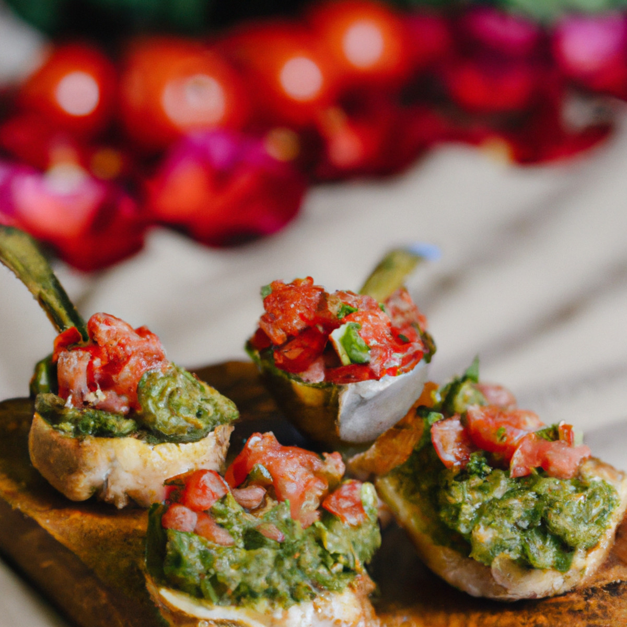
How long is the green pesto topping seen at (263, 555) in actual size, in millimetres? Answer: around 48 millimetres
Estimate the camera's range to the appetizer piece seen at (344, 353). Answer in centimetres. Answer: Approximately 25.2 centimetres.
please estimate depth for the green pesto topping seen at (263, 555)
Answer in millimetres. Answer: 226 millimetres.
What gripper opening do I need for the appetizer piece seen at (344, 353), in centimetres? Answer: Approximately 4.1 centimetres.
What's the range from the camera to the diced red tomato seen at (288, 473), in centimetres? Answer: It's roughly 24.6 centimetres from the lens.
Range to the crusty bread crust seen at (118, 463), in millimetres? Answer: The depth is 244 millimetres.
